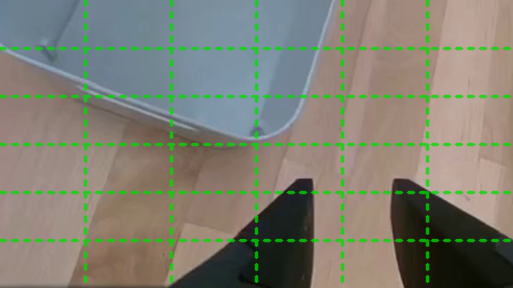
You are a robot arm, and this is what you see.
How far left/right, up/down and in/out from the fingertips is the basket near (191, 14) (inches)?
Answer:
left 3.4 inches, up 1.2 inches, forward 7.5 inches
